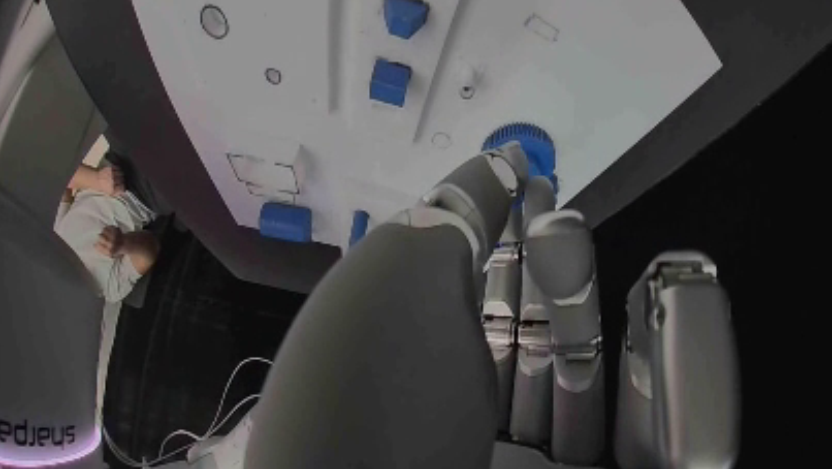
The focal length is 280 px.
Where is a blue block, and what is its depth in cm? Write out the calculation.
Pixel: (391, 79)
Endpoints: (384, 102), (394, 62)
Span in pixels = √((394 - 384)² + (102 - 62)²) = 41 px
Physical span ≈ 2.1 cm
Depth = focal length · physical span / span in pixels = 280 · 2.1 / 41 = 14.3 cm
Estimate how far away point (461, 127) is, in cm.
19.8
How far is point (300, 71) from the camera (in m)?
0.147
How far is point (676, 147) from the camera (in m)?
0.186
